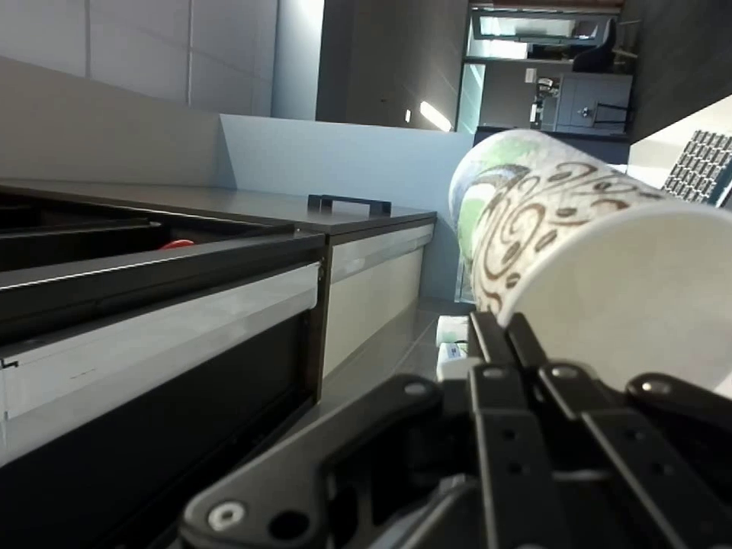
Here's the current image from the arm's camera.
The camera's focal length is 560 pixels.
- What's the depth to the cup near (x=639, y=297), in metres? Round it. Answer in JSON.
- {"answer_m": 0.19}
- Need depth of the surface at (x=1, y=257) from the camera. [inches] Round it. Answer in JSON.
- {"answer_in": 33}
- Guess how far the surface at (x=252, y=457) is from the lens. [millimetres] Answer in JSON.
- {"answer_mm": 868}
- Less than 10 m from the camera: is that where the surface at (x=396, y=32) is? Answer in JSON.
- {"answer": true}
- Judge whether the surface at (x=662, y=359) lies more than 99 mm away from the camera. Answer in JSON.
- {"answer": true}
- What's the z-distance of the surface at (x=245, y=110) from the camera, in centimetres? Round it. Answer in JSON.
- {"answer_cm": 334}
